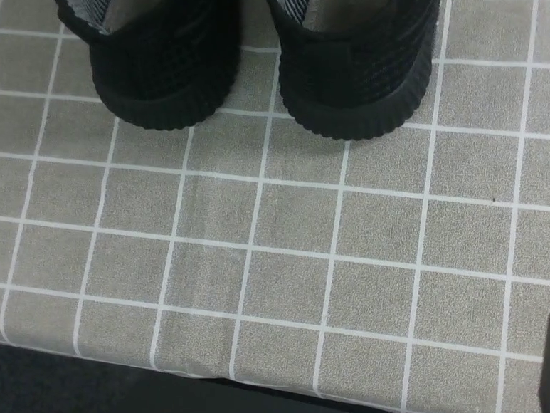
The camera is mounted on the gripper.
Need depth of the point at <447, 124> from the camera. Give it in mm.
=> Around 357 mm.
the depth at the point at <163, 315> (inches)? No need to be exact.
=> I'd say 15 in.
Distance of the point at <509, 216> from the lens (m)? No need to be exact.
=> It's roughly 0.34 m from the lens.
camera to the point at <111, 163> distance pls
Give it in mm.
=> Somewhere near 404 mm.
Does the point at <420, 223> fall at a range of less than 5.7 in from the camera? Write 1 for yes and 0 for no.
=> 0
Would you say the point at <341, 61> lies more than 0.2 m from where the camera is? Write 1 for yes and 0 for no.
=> 1
